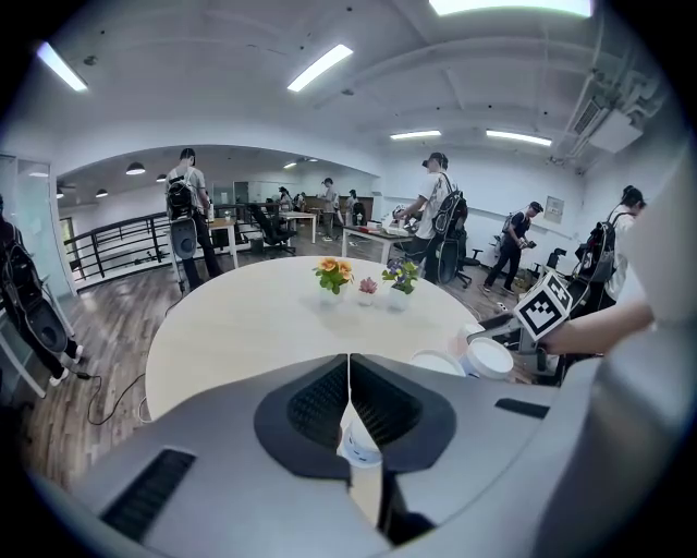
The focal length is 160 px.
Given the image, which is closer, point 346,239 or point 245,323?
point 245,323

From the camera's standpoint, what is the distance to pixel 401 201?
4712mm

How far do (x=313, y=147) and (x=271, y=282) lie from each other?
4.100m

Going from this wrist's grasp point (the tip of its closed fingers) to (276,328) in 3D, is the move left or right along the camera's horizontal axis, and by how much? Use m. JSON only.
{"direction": "left", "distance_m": 0.179}

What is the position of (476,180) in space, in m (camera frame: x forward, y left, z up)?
(3.082, -3.204, 2.357)

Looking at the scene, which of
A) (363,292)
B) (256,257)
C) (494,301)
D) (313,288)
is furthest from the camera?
(256,257)

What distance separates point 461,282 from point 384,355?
120.20 inches

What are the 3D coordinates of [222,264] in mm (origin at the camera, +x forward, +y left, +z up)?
(2430, 2116, 199)

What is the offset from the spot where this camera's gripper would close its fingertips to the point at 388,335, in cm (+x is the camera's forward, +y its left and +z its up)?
(27.9, -9.6, -9.4)

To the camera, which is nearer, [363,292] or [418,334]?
[418,334]

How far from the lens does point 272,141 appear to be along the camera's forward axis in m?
2.644

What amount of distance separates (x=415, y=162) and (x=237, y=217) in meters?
4.931

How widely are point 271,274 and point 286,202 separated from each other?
4.266 meters

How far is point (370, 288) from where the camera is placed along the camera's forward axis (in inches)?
19.32

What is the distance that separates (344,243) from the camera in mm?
2270

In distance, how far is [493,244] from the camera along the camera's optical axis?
3.050 meters

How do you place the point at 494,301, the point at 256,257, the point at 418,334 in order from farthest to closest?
the point at 256,257 > the point at 494,301 > the point at 418,334

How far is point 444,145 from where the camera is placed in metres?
3.322

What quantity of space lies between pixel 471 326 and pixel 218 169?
5.356m

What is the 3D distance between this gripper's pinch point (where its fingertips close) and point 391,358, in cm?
26.1

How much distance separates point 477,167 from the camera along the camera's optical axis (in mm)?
2962

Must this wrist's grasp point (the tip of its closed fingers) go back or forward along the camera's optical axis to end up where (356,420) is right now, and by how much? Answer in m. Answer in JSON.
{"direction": "forward", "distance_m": 0.092}

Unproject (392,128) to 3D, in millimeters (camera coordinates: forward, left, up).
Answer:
(3367, -1215, 3886)

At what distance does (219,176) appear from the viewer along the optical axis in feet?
10.598

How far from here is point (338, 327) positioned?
1.327ft

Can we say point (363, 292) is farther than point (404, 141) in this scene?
No

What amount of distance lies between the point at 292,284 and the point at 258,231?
322.4 cm
